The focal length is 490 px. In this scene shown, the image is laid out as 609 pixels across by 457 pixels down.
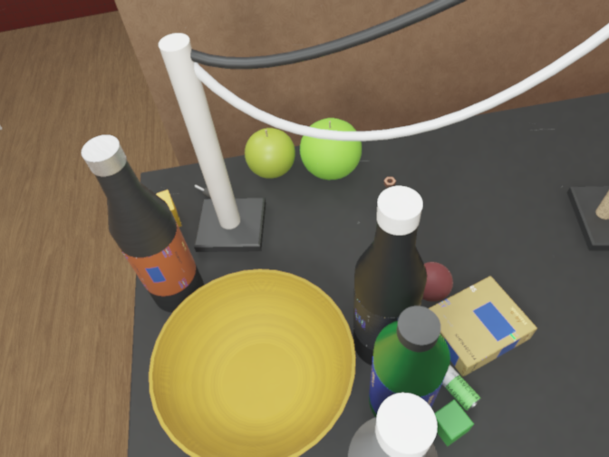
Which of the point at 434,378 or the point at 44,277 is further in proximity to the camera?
the point at 44,277

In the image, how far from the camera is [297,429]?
0.461 meters

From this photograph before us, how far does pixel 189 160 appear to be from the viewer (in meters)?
1.054

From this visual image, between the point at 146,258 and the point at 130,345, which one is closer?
the point at 146,258

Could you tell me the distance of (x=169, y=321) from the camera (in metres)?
0.486

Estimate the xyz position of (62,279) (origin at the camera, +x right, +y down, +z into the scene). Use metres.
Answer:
(-0.806, 0.171, 1.628)

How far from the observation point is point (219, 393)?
0.497 m

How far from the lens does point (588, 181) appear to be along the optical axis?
0.633 metres

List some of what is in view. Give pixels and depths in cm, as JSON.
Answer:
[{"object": "bowl", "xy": [252, 367], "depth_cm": 51.2}, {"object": "bottle", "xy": [388, 269], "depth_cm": 37.7}, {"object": "block", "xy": [452, 422], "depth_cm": 44.6}, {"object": "box", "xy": [481, 325], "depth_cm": 49.9}]

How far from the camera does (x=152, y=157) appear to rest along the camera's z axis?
194.7cm

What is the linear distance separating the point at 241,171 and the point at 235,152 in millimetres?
387

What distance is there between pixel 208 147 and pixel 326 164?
0.563ft

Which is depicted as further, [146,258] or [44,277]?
[44,277]

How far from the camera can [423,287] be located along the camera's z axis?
40.2 cm

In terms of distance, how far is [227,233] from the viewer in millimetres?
605

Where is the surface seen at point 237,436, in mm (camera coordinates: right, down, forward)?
(-63, 197, 465)

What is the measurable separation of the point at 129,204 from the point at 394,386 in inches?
10.62

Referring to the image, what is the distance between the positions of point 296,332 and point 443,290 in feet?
0.529
